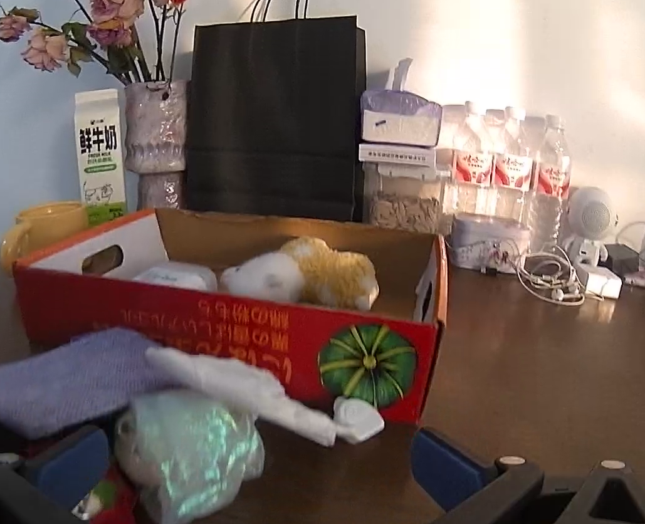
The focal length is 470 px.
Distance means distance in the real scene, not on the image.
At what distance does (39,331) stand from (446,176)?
1.675 ft

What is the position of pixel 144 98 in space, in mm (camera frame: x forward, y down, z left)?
(652, -259, 264)

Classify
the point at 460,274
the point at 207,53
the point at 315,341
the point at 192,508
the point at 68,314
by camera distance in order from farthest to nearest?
the point at 207,53
the point at 460,274
the point at 68,314
the point at 315,341
the point at 192,508

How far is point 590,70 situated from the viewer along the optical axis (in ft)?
2.007

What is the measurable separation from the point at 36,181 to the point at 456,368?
949mm

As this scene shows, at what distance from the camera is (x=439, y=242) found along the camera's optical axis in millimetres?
422

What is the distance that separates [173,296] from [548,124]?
2.008ft

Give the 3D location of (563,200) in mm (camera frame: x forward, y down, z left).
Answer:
(645, -102, -371)

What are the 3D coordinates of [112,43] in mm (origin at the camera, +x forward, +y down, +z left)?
(583, -332, 293)

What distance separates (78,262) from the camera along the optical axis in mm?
396

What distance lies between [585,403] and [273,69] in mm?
563

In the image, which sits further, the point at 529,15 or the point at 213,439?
the point at 529,15

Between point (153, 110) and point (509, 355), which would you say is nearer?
point (509, 355)

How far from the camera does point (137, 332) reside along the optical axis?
11.88 inches

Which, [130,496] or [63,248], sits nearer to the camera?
[130,496]

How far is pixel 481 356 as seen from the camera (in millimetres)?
375

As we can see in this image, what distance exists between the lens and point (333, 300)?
1.349ft

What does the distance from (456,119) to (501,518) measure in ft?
2.220

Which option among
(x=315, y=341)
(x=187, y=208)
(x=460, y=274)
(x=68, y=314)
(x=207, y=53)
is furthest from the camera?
(x=187, y=208)

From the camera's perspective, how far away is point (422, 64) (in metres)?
0.674

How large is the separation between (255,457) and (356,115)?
50.3 centimetres

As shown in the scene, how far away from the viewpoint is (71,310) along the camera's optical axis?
1.025 ft

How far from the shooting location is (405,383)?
0.266 meters
